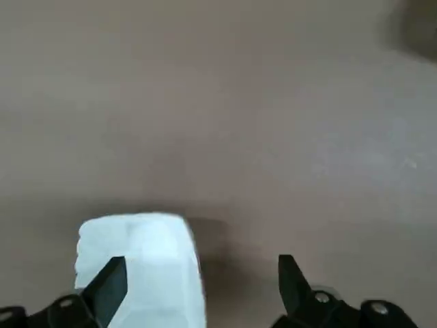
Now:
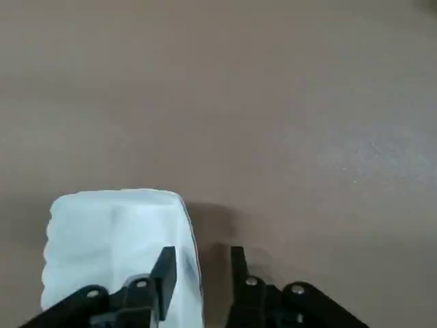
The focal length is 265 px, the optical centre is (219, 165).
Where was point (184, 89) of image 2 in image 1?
[184, 118]
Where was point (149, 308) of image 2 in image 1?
on the gripper
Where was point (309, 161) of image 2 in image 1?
[293, 180]
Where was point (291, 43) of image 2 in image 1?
[277, 76]
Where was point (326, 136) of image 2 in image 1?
[308, 158]
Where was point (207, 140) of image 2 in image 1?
[205, 163]
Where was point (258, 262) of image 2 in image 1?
[251, 266]
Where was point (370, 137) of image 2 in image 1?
[345, 158]
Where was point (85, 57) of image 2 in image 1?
[97, 91]
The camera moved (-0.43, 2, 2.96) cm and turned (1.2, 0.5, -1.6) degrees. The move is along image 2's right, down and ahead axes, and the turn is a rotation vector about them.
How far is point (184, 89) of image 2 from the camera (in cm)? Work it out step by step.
In image 1: (184, 118)
Lens distortion: small
Corrected for the turn = (184, 118) rotated by (-1.2, -0.5, 1.6) degrees = (183, 123)
Parallax in y = 123 − 89 = 34 px
Pixels from centre = 123 − 165 = -42 px
Depth = (focal length × move down − pixels from centre × move ahead) / parallax = (265 × 2 − (-42) × 2.96) / 34 = (530 − (-124.32)) / 34 = 654.32 / 34 = 19.2 cm
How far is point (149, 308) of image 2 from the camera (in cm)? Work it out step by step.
In image 1: it moves with the camera, so can't triangulate
Depth by eye ≈ 9.0 cm
